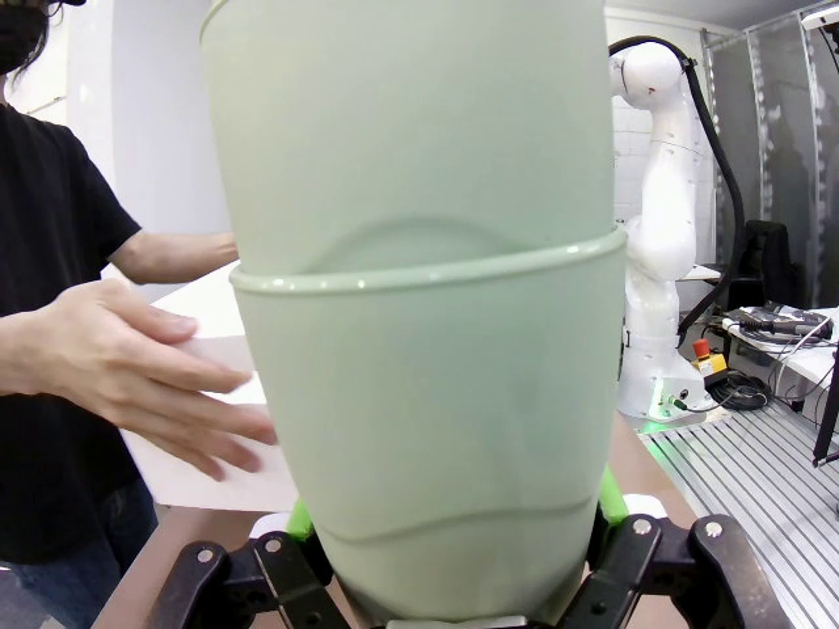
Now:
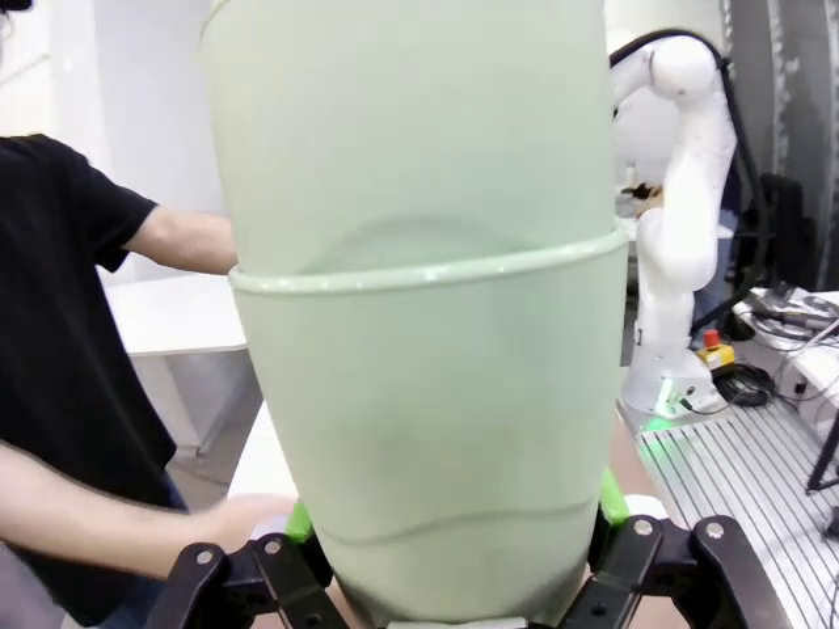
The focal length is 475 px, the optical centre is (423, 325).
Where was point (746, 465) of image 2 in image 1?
[747, 459]
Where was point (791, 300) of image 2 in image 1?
[779, 314]
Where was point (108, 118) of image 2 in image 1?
[116, 149]
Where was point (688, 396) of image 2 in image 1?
[682, 398]
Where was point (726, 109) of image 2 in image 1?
[694, 109]
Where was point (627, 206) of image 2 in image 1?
hidden
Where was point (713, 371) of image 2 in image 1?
[706, 378]
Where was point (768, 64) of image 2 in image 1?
[752, 116]
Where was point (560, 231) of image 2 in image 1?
moved
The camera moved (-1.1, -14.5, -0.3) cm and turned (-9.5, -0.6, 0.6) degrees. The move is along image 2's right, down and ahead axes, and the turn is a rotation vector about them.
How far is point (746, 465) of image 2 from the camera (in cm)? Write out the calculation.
In image 1: (747, 459)
Lens distortion: too large to triangulate
Depth by eye ≈ 72.1 cm
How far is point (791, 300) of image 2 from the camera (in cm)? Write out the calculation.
In image 1: (779, 314)
Lens distortion: too large to triangulate
Depth by eye ≈ 101.4 cm
